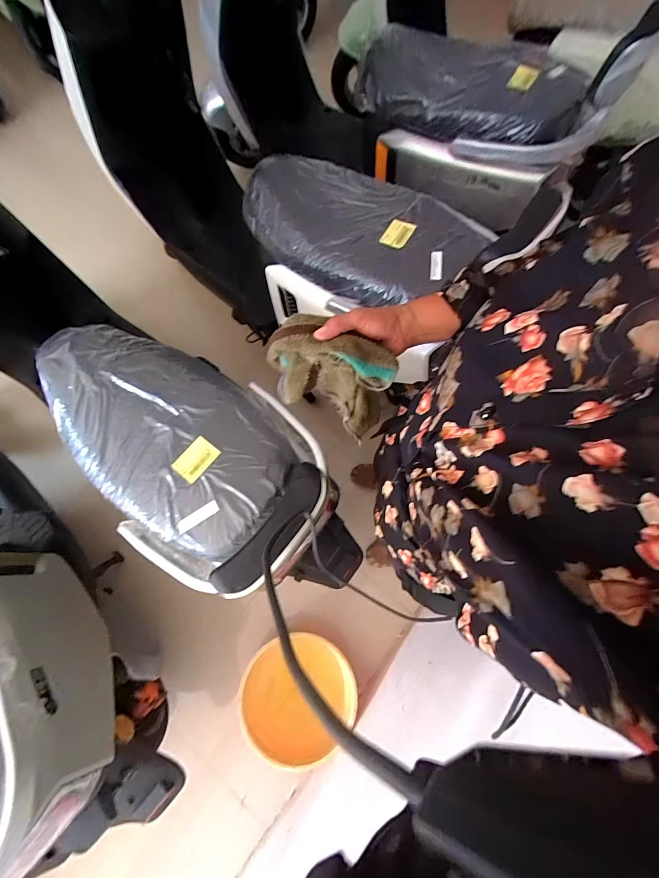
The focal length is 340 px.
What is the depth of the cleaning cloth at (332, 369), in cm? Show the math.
Opposite edges: (267, 343), (380, 402)
True size ~ 18.3 cm
Size in the image = sqrt((380 - 267)**2 + (402 - 343)**2) = 127 px
Depth = focal length * true size / size in the image = 340 * 18.3 / 127 = 49.0 cm
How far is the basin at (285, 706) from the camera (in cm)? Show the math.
Opposite edges: (297, 631), (297, 770)
True size ~ 47.6 cm
Size in the image = 770 - 631 = 139 px
Depth = focal length * true size / size in the image = 340 * 47.6 / 139 = 116.4 cm
